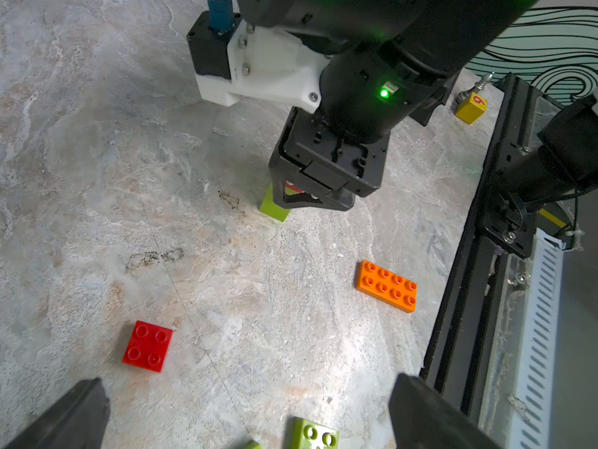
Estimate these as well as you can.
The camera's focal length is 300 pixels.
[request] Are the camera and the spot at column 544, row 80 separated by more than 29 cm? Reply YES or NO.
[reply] YES
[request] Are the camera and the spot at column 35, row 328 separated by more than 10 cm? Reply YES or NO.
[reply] YES
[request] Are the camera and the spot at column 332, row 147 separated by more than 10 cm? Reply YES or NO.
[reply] YES
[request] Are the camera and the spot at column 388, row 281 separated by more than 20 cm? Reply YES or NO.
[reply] YES
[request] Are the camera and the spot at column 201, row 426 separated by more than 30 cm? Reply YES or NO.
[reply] NO
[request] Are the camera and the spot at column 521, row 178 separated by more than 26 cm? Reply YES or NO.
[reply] YES
